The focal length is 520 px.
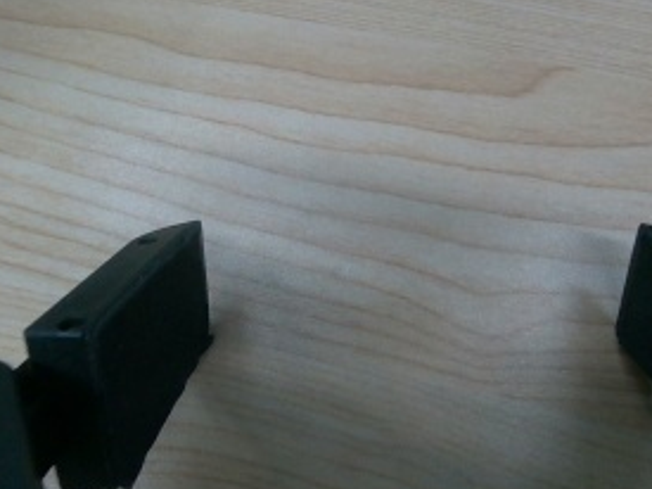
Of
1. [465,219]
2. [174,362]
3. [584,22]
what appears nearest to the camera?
[174,362]

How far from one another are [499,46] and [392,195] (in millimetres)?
55

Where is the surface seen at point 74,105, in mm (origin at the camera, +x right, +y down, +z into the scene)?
(-63, -35, 132)

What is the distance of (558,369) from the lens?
9.5cm

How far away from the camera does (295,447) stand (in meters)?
0.093

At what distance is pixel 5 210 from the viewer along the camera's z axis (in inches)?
4.71

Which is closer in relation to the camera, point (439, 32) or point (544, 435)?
point (544, 435)

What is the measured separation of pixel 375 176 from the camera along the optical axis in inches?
4.61

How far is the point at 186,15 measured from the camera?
0.145 m

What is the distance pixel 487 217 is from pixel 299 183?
0.042m

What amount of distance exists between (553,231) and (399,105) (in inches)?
1.87

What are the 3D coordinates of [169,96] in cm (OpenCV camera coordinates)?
(-3.9, -3.8, 13.2)

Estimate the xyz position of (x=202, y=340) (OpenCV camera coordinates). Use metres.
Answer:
(-0.023, 0.018, 0.100)

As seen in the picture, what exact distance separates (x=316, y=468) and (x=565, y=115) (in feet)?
0.320

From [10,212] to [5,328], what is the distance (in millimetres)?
28

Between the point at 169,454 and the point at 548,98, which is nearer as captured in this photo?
the point at 169,454

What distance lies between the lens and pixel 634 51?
0.129 metres

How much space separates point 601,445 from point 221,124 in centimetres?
10.5

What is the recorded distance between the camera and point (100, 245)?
0.374ft

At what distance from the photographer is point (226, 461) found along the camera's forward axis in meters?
0.093

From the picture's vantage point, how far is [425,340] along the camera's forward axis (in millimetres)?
100

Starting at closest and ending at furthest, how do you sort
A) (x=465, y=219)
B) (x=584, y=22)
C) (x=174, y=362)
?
1. (x=174, y=362)
2. (x=465, y=219)
3. (x=584, y=22)
